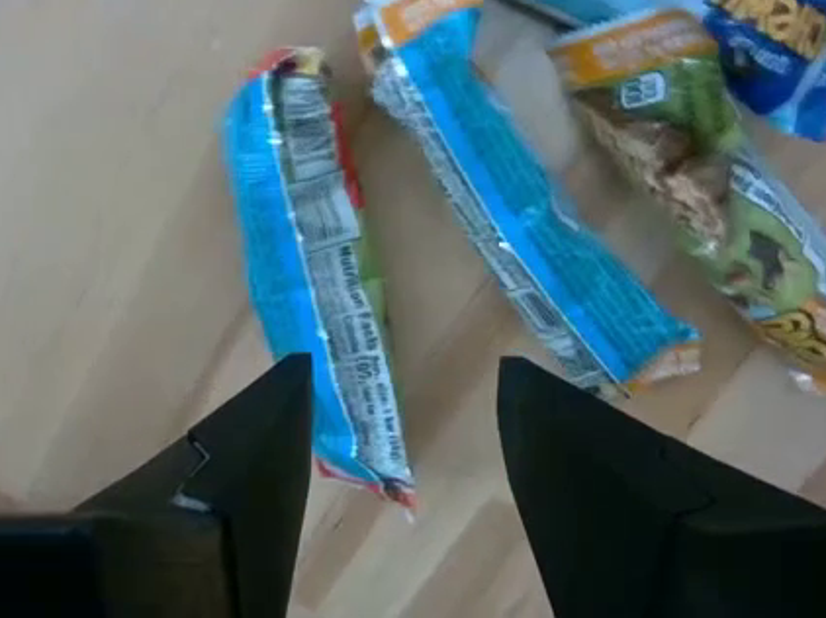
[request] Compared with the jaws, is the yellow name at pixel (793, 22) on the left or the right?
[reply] right
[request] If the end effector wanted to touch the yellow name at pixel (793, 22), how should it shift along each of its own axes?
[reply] right: 3.6 inches, then up: 2.4 inches, then forward: 2.3 inches
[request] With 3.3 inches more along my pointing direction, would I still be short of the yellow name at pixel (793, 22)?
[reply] no
